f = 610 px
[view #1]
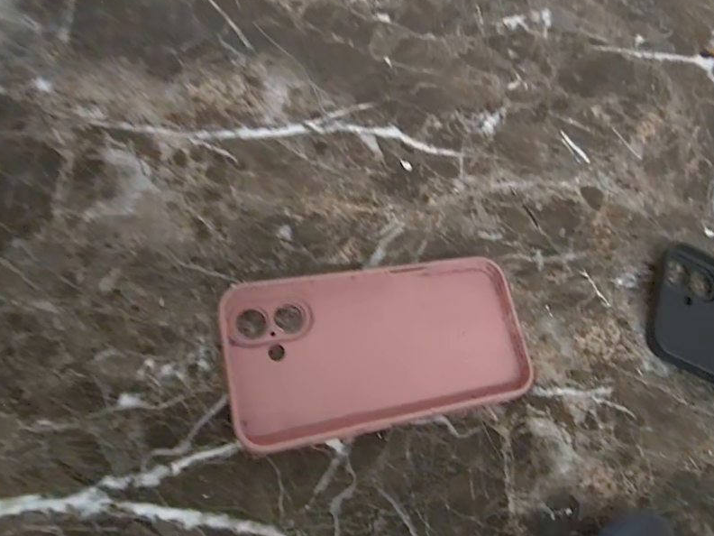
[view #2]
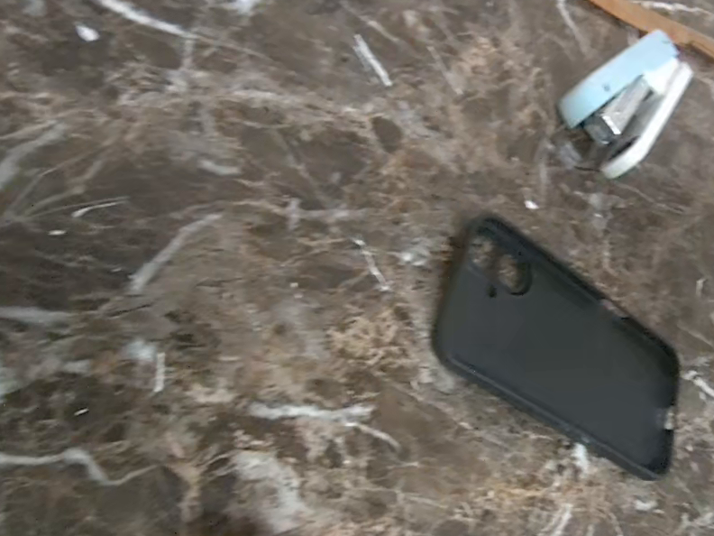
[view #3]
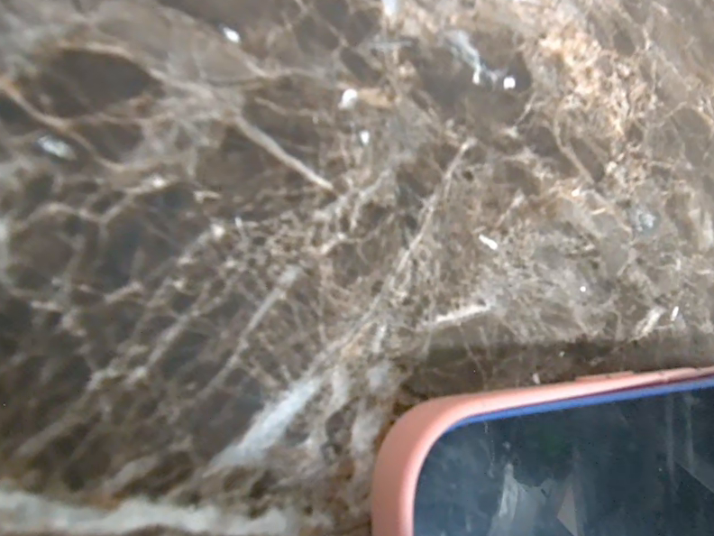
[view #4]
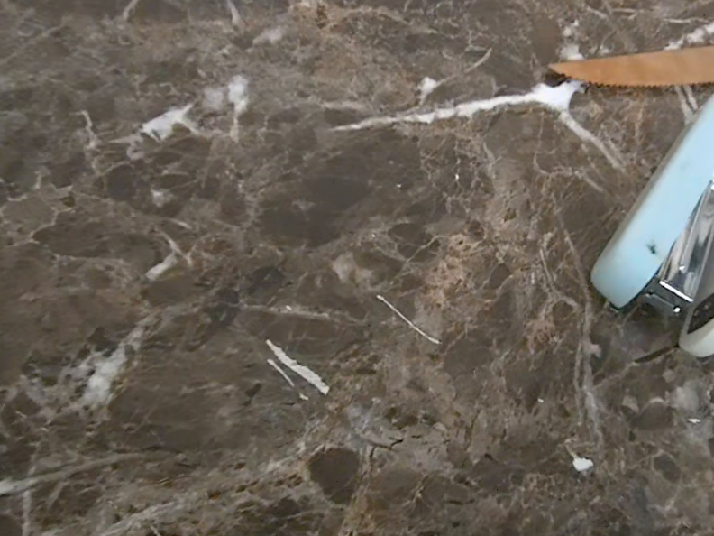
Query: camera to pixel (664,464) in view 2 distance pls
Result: around 0.288 metres
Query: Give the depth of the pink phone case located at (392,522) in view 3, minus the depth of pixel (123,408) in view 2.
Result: -0.114 metres
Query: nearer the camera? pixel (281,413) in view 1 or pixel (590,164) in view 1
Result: pixel (281,413) in view 1
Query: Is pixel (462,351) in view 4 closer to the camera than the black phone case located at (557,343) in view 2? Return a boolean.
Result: true
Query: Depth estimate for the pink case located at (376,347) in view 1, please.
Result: around 0.301 metres
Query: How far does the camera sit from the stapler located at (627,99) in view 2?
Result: around 0.339 metres
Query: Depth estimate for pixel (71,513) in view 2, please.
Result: around 0.189 metres
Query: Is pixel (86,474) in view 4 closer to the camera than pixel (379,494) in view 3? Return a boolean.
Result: false
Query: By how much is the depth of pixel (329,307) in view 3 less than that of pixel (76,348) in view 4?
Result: 0.103 metres
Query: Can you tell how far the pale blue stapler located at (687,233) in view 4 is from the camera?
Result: around 0.217 metres
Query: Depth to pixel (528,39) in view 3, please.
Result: around 0.130 metres
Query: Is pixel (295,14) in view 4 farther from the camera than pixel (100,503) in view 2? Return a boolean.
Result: true
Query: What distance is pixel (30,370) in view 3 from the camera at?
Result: around 0.079 metres
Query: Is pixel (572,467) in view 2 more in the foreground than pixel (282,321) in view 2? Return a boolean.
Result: false
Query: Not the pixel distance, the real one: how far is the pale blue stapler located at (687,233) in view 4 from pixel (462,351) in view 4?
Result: around 0.095 metres
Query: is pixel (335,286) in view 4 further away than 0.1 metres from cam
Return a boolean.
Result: true
